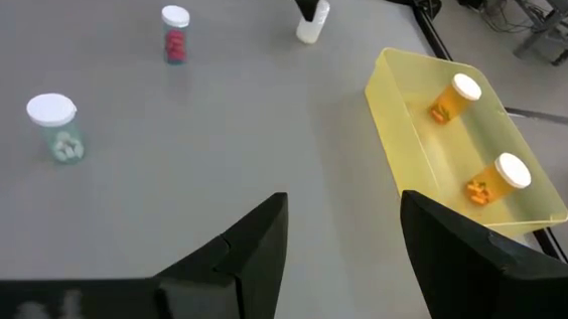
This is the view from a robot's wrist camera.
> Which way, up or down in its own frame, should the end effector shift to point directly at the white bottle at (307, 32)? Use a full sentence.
In the tool frame, the vertical direction toward the white bottle at (307, 32) is up.
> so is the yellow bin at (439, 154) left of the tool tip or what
No
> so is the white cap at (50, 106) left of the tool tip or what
Yes
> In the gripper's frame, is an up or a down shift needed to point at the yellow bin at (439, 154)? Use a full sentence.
In the end effector's frame, the vertical direction toward the yellow bin at (439, 154) is down.
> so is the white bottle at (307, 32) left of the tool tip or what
Yes
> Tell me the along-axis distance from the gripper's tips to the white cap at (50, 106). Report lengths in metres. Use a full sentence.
In the pointing direction, the distance still to close between the jaws and the white cap at (50, 106) is 0.128 metres.
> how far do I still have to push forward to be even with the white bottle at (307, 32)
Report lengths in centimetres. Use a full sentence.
Along the tool axis, the white bottle at (307, 32) sits beyond the tool tip by 39.7 centimetres.
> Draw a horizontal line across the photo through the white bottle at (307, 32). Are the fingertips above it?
No.
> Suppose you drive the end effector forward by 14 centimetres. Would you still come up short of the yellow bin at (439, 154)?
Yes
